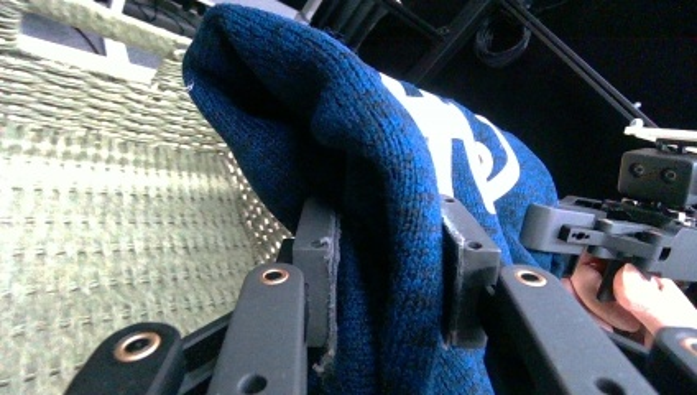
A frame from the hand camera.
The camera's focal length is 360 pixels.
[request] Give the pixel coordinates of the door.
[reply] not in this picture
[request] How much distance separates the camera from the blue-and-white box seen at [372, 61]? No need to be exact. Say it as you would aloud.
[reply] blue-and-white box not visible
